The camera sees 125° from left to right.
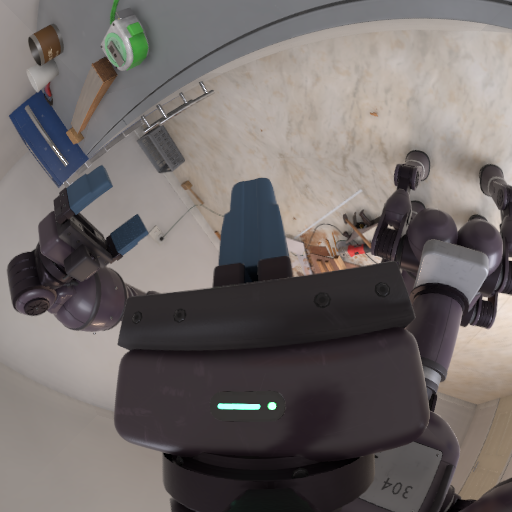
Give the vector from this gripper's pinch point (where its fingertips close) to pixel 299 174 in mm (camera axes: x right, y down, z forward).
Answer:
(256, -454, 1190)

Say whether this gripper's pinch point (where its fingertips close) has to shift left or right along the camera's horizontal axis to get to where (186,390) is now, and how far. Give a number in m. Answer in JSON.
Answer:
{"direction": "left", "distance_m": 0.020}

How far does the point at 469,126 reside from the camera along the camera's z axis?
51.8 centimetres

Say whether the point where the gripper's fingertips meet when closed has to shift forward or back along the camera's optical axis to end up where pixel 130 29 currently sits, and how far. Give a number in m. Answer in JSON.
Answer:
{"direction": "forward", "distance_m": 0.024}

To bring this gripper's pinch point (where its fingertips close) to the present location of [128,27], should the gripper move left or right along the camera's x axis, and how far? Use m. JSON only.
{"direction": "left", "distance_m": 0.150}

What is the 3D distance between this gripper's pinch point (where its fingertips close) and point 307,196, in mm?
1383

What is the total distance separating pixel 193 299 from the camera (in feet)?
0.236

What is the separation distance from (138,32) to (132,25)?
0.014 metres

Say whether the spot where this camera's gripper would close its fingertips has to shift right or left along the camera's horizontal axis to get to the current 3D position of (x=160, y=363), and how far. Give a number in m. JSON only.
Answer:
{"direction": "left", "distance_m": 0.030}

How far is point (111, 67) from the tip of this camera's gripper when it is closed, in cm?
39.3

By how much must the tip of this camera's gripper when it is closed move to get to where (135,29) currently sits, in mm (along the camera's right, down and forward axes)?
(-142, -237, 28)

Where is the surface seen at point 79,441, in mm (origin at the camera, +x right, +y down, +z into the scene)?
(-1620, 1703, 1228)

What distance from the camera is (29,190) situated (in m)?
1.223

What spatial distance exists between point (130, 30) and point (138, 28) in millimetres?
10

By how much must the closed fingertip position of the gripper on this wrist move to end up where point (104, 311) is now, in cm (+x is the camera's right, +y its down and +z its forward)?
(-24.2, 11.6, 18.4)

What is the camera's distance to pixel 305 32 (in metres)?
0.121

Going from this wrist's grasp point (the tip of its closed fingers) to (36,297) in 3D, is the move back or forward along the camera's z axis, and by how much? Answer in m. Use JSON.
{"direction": "forward", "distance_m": 0.069}

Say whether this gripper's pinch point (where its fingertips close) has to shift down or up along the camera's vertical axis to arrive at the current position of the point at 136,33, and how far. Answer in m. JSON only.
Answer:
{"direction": "up", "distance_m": 0.233}

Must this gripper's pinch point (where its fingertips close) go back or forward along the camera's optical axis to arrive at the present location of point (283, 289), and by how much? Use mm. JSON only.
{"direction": "back", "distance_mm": 62}

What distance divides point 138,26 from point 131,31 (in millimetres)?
12
